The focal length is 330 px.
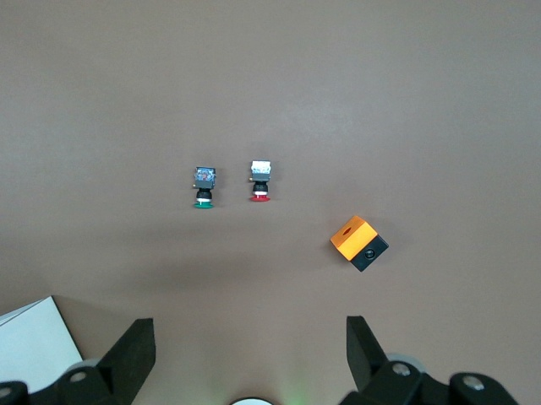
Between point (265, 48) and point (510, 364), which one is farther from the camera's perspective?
point (510, 364)

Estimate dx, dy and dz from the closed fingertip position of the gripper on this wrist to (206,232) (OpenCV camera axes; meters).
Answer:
(-0.122, -0.002, 0.498)

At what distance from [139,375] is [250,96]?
0.57 metres

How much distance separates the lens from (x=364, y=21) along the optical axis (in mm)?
610

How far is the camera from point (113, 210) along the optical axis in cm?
65.2

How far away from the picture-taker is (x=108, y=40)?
61.0cm

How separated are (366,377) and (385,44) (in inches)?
25.29

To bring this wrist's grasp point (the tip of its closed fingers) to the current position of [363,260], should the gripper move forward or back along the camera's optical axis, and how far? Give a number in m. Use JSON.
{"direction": "forward", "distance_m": 0.432}

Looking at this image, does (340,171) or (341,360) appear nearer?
(340,171)

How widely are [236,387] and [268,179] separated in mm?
462

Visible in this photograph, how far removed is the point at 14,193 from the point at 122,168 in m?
0.22

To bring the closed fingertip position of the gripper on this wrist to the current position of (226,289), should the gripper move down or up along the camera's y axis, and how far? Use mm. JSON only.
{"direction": "down", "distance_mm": 119}

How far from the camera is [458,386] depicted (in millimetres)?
96

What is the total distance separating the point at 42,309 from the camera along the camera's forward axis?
633mm

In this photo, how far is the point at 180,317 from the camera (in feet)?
2.24

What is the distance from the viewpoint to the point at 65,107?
62.5cm

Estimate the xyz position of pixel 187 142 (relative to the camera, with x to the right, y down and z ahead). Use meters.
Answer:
(-0.167, -0.121, 0.638)

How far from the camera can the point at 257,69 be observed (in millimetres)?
621

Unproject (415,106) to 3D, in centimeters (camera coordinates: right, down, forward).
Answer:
(27.8, -18.9, 63.2)

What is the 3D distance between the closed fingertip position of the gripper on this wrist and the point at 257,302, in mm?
540

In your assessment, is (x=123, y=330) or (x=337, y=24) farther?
(x=123, y=330)

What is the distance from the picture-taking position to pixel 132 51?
613 millimetres

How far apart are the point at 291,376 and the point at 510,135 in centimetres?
67.3

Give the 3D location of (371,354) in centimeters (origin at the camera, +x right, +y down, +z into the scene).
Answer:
(3.5, 5.4, 11.6)

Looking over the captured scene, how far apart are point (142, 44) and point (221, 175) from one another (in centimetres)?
28.8
